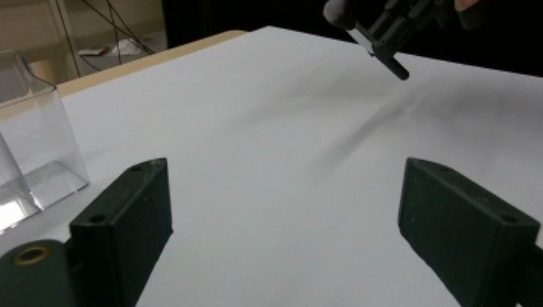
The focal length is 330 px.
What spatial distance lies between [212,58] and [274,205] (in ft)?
1.151

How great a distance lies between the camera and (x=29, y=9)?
1.381 metres

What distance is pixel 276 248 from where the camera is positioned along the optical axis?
0.737 feet

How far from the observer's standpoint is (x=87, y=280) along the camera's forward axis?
6.4 cm

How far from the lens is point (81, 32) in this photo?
1.568 m

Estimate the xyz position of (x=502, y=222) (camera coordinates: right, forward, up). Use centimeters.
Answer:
(4.6, 6.7, -1.4)

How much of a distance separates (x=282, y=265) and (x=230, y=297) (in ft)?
0.129

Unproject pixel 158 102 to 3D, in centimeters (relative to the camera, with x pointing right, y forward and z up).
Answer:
(-13.8, 39.9, 6.2)

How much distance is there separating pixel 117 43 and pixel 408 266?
1.889 m

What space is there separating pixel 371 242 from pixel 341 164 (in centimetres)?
9.2

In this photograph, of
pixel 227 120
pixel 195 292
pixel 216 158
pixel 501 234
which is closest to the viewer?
pixel 501 234

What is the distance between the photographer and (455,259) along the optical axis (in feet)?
0.260

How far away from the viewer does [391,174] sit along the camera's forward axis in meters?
0.302

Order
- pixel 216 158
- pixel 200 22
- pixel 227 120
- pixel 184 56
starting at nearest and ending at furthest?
1. pixel 216 158
2. pixel 227 120
3. pixel 184 56
4. pixel 200 22

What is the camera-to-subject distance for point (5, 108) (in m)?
0.198

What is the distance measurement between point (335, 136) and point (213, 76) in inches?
8.49

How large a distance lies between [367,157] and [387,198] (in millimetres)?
59

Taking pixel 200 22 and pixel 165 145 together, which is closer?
pixel 165 145

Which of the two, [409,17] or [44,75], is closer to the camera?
[409,17]

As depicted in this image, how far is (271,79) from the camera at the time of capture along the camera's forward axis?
0.470 metres

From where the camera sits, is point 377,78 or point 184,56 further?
point 184,56

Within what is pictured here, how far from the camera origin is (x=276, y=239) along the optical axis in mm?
231

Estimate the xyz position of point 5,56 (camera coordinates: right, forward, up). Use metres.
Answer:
(-0.195, 0.233, 0.071)
